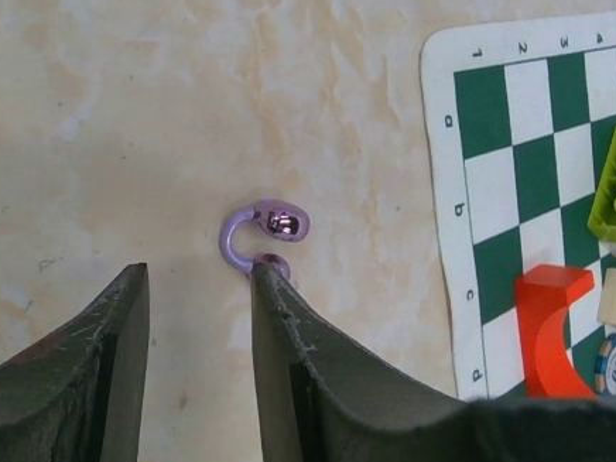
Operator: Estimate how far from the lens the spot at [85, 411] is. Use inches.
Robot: 2.7 inches
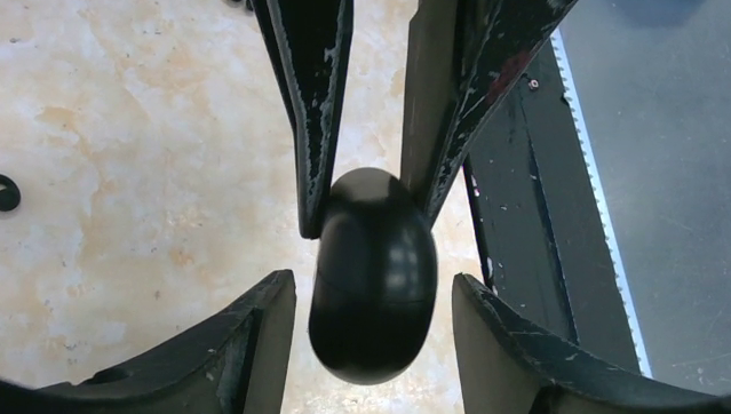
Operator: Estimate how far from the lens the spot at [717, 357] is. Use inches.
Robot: 15.9 inches
